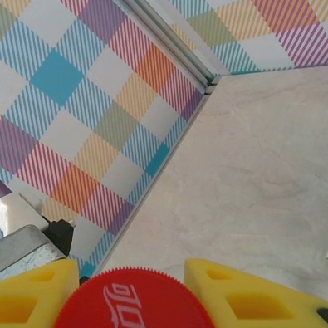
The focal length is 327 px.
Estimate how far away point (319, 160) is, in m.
0.47
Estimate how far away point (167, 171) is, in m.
0.72
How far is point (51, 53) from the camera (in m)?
0.67
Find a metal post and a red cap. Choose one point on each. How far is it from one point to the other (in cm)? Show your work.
Metal post: pixel (149, 14), depth ≈ 74.2 cm
Red cap: pixel (133, 313), depth ≈ 6.4 cm
Difference across the image ≈ 35.1 cm
Depth difference = 74.2 − 6.4 = 67.8 cm
Total distance = √(difference across the image² + depth difference²) = √(35.1² + 67.8²) = 76.3 cm
